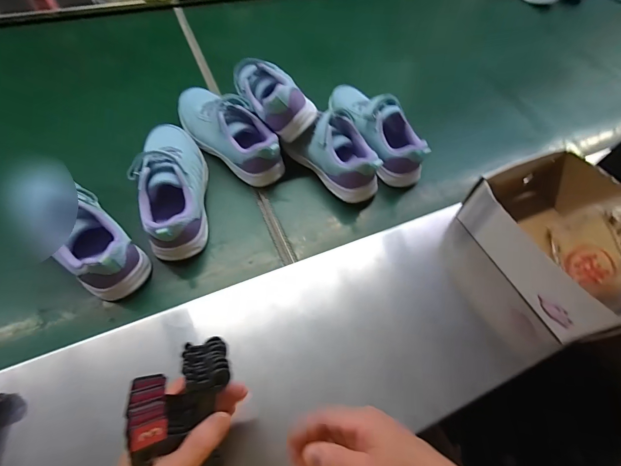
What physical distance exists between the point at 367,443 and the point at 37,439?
342mm

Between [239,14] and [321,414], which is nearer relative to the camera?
[321,414]

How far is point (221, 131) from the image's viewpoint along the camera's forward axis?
0.501 m

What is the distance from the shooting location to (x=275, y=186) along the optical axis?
1.783 ft

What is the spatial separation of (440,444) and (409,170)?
0.514 metres

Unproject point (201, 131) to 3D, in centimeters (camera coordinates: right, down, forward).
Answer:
(-18.9, -17.6, 55.1)

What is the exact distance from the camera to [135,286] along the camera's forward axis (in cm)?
42.3

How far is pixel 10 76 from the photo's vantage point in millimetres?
914

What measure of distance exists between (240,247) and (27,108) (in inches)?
42.31

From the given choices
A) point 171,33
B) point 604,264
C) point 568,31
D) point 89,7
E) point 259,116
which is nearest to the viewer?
point 604,264

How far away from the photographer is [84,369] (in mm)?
365

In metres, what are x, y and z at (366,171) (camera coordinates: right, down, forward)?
(0.084, -0.093, 0.477)

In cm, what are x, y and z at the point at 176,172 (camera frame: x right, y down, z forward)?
(-18.4, -8.3, 43.6)

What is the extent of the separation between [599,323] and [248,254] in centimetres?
44.2

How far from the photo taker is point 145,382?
0.805 feet

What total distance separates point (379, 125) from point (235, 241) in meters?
0.302

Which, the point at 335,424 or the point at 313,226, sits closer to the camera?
the point at 335,424

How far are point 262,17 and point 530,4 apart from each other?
927 millimetres

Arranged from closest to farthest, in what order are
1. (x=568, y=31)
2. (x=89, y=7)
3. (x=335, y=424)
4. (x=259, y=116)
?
(x=335, y=424)
(x=259, y=116)
(x=89, y=7)
(x=568, y=31)

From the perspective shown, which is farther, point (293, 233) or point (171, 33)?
point (171, 33)

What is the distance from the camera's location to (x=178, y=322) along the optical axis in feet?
1.332

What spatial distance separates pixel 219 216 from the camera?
50.6 cm

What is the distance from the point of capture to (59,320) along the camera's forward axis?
41.1cm
